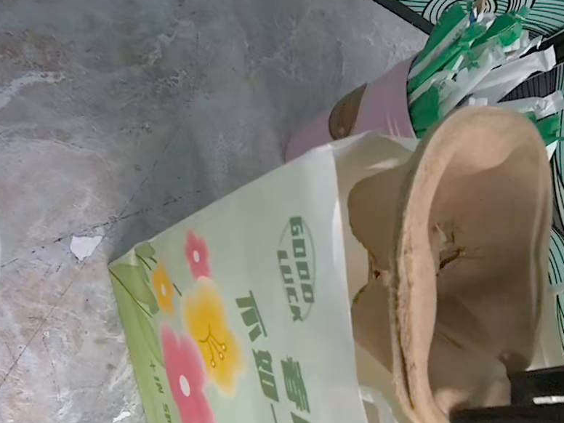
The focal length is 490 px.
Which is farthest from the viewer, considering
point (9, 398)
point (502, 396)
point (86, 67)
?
point (86, 67)

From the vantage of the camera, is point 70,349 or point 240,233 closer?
point 240,233

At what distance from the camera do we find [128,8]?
433 mm

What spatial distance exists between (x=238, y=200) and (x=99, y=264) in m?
0.225

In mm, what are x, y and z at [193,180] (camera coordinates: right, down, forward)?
(-65, -20, 426)

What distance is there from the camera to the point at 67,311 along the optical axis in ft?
1.166

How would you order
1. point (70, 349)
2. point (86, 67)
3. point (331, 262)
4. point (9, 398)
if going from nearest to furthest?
point (331, 262)
point (9, 398)
point (70, 349)
point (86, 67)

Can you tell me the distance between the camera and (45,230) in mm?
361

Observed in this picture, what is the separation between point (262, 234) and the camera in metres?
0.168

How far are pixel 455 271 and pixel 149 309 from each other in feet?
0.572

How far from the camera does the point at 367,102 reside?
393 millimetres

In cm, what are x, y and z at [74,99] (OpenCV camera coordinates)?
(-13.7, -6.9, 39.3)

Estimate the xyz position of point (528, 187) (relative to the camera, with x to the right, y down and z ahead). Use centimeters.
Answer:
(10.1, -0.9, 18.6)

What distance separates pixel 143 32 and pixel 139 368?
0.244 meters

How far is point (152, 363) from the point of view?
309 mm

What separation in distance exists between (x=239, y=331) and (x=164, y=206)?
0.756 feet

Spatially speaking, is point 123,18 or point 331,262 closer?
point 331,262

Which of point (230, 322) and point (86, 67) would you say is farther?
point (86, 67)

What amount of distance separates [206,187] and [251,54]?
135mm

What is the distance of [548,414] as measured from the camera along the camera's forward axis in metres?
0.131

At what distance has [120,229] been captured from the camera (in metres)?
0.386

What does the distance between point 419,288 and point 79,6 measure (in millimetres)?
361

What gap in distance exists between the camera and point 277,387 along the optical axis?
17.3cm
